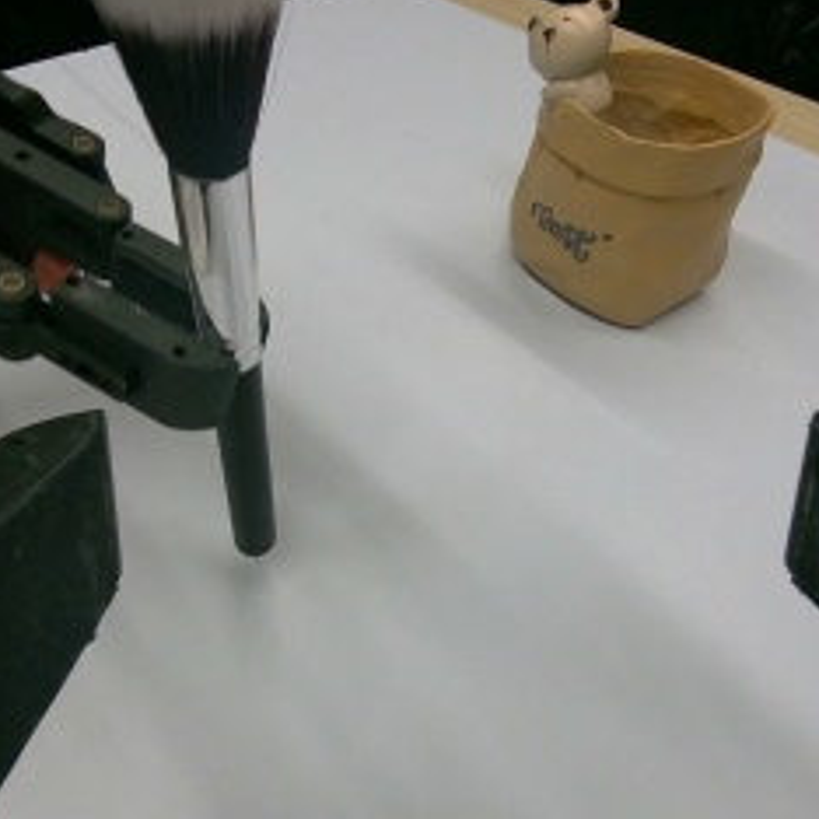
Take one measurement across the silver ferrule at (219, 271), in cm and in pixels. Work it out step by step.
Real size ≈ 1.1 cm
Endpoints: (193, 273), (252, 269)
Size in pixels = √((252 − 193)² + (273 − 269)²) = 59 px
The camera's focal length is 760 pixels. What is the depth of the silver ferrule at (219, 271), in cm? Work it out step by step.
Distance from the camera = focal length × real size / size in pixels = 760 × 1.1 / 59 = 14.2 cm
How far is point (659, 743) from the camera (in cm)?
18.5
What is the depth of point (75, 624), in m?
0.083
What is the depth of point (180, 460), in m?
0.250
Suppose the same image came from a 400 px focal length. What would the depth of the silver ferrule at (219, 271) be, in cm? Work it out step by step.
Distance from the camera = focal length × real size / size in pixels = 400 × 1.1 / 59 = 7.5 cm
